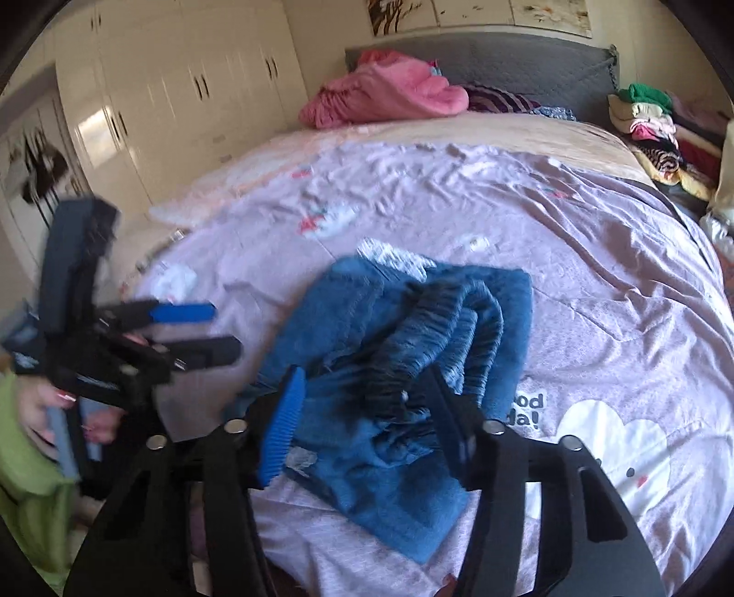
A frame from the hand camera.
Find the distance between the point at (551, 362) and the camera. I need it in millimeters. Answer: It's 178 mm away.
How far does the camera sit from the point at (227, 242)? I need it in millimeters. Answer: Looks like 445 mm.
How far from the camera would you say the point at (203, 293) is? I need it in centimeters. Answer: The camera is 35.0 cm from the point at (203, 293).
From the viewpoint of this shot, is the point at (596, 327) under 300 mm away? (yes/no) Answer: yes
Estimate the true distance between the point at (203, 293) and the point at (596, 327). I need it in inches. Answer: ~18.2 in
